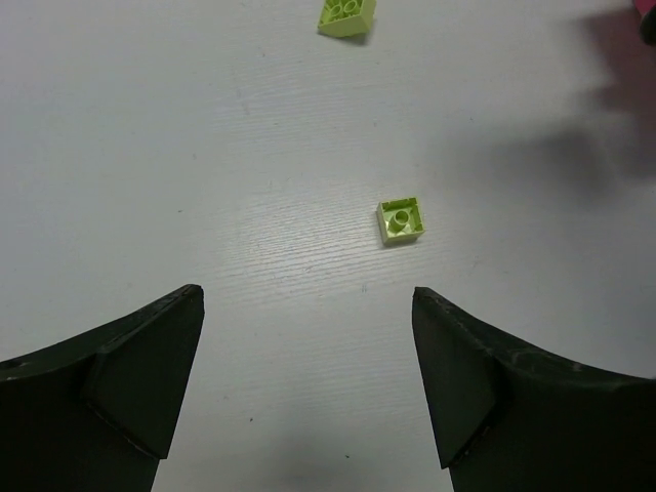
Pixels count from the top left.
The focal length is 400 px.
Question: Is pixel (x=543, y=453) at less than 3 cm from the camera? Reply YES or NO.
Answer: NO

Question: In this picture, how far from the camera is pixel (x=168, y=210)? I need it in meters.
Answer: About 0.351 m from the camera.

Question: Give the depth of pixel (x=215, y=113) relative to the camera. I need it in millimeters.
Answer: That's 370 mm.

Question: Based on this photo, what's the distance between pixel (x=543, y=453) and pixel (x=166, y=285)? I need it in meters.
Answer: My estimate is 0.321 m.

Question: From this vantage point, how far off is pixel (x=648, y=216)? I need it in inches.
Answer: Somewhere near 14.0 in.

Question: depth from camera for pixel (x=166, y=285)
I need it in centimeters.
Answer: I'd estimate 33.8 cm.

